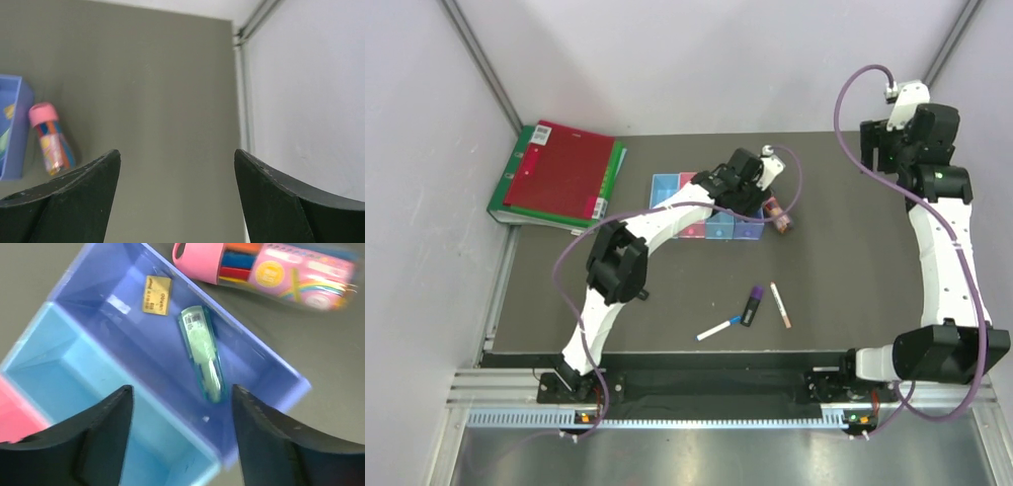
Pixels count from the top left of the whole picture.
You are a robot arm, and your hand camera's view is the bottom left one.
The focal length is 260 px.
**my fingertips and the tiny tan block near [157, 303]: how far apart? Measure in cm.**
10.2 centimeters

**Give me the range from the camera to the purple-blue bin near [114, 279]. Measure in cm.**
22.8 centimeters

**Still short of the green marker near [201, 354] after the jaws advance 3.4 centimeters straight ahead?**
yes

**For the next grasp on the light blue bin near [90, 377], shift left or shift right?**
left

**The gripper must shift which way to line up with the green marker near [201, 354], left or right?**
right

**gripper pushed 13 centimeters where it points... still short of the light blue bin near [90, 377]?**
no

